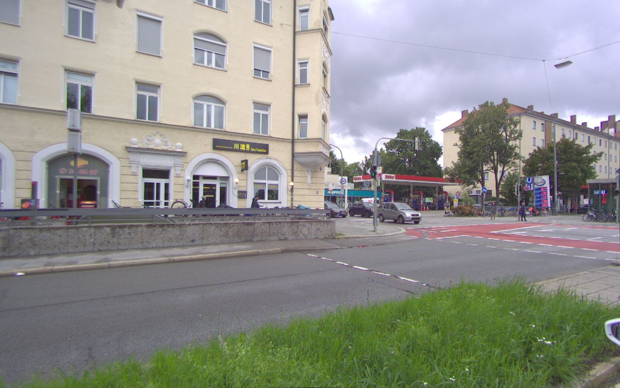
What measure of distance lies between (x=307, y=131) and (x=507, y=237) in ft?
41.9

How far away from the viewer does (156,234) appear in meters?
9.64

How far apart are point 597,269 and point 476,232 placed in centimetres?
897

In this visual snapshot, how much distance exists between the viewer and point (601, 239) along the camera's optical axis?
42.7ft

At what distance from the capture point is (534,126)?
187 feet

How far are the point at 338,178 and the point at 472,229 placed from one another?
1425 inches

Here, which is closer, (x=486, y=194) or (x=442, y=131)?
(x=486, y=194)

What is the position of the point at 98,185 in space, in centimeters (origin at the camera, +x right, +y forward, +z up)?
(-1083, 1614, 54)

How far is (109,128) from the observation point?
16100 millimetres

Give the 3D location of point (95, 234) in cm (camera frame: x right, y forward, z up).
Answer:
(-608, 889, -101)

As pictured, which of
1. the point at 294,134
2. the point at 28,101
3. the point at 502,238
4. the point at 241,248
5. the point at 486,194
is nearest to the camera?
the point at 241,248

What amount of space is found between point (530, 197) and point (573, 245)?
3723cm

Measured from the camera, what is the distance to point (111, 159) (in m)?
16.1

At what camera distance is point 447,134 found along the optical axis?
67.1 metres

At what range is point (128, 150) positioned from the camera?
16.5 metres

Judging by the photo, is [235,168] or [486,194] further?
[486,194]

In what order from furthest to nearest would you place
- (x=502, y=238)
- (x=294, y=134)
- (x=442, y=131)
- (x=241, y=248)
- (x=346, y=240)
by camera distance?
1. (x=442, y=131)
2. (x=294, y=134)
3. (x=502, y=238)
4. (x=346, y=240)
5. (x=241, y=248)

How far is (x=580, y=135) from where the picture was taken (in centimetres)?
6689

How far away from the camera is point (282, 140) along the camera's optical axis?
2102 centimetres

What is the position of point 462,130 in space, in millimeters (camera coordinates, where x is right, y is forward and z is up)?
(20367, 43145, 8604)

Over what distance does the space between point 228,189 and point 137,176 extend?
4.89 metres

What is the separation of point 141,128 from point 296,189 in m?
9.75

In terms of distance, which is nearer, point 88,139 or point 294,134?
point 88,139
